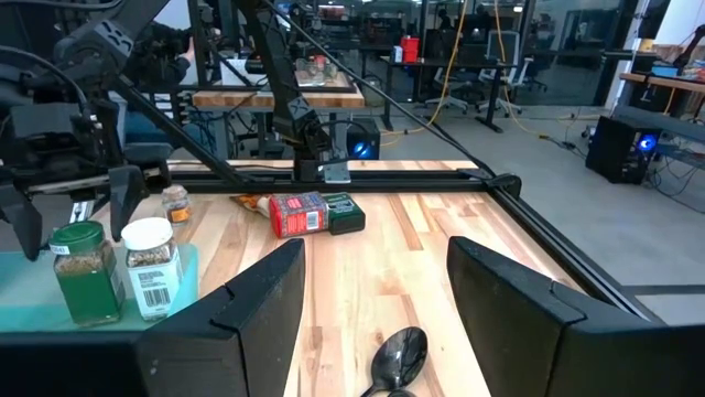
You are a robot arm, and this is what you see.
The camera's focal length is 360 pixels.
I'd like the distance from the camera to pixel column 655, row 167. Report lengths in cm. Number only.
304.5

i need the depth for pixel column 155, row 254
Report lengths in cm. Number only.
35.7

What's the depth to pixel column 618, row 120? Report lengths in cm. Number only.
300.1

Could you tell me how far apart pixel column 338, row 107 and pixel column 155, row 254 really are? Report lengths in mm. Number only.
1240

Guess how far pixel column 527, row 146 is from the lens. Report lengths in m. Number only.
3.882

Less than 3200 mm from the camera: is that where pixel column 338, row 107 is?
yep

